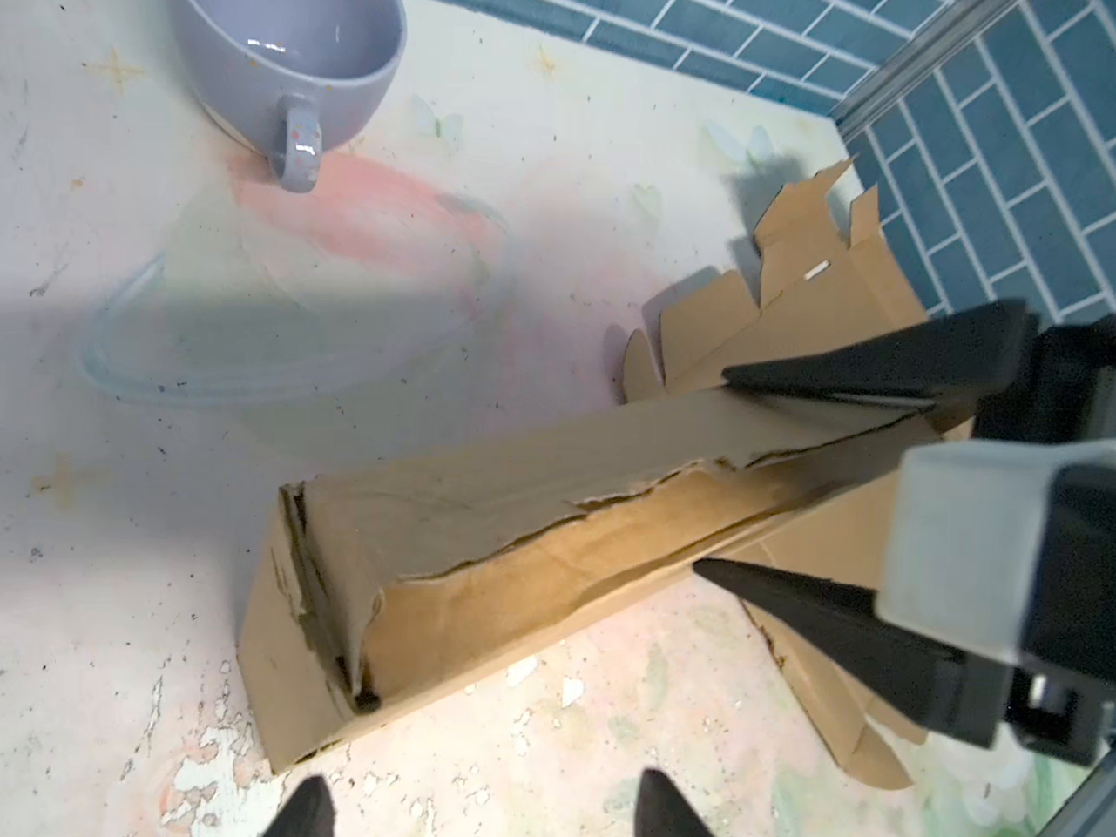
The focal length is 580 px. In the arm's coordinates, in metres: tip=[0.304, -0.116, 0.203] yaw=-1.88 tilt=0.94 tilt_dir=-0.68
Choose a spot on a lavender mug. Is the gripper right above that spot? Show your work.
Lavender mug: pixel (288, 23)
Where the gripper would land: (287, 752)
Gap right in the image ~ -0.040 m
Gap up in the image ~ 0.369 m
Image right, in the arm's axes = (cos(yaw), sin(yaw)) = (cos(-1.88), sin(-1.88)) = (-0.304, -0.953)
Image up, in the arm's axes = (-sin(yaw), cos(yaw)) = (0.953, -0.304)
Move = gap right * image right + gap up * image up = -0.040 * (-0.304, -0.953) + 0.369 * (0.953, -0.304) = (0.364, -0.074) m
Target = tip + move = (0.304, -0.116) + (0.364, -0.074) = (0.668, -0.190) m
Distance to move = sqrt(0.364**2 + (-0.074)**2) = 0.371 m
Lined up (within 0.02 m)? 0.371 >= 0.02, so no
